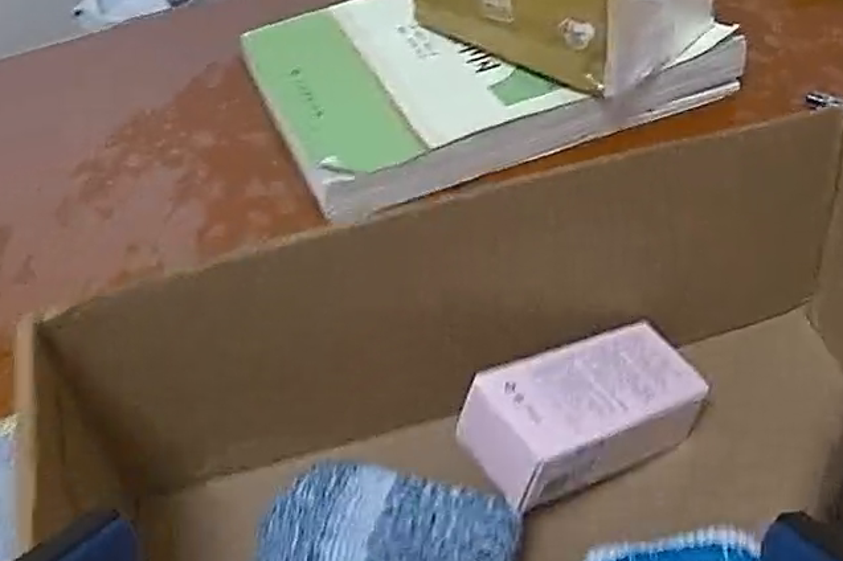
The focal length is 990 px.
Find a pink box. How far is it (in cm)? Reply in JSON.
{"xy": [552, 422], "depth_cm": 31.2}
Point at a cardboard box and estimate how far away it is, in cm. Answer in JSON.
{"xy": [177, 398], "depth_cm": 31.7}
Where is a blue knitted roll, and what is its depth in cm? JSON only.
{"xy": [368, 553], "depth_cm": 28.9}
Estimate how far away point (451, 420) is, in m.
0.368
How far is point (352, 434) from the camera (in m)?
0.358
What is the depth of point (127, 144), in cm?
51.4
